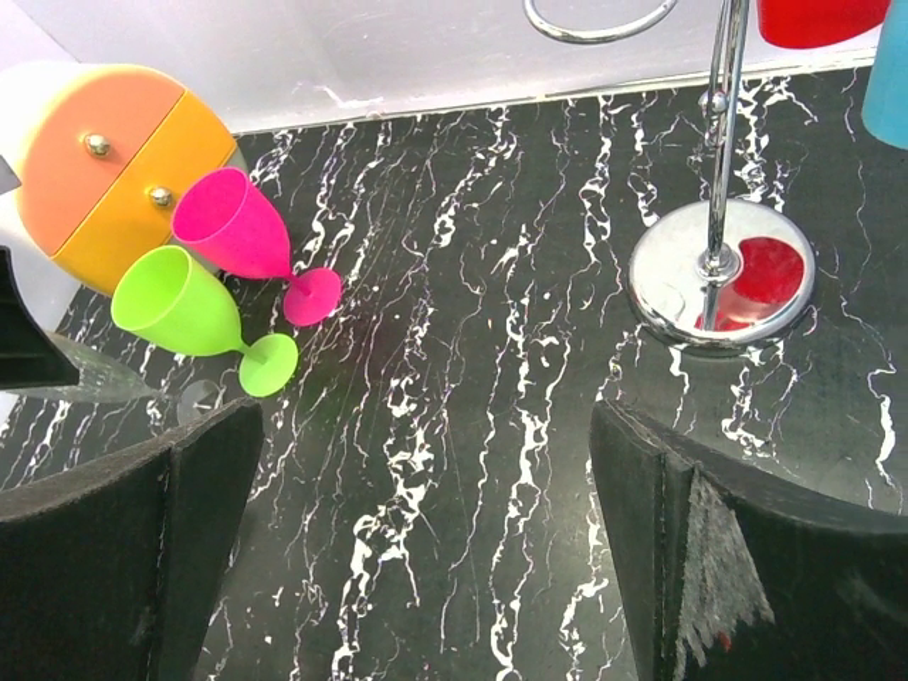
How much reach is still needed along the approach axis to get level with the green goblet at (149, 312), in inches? 10.3 in ahead.
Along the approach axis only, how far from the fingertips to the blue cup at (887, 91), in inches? 7.3 in from the fingertips.
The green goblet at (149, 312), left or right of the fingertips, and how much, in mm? About 261 mm left, I think.
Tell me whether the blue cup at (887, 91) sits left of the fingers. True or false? False.
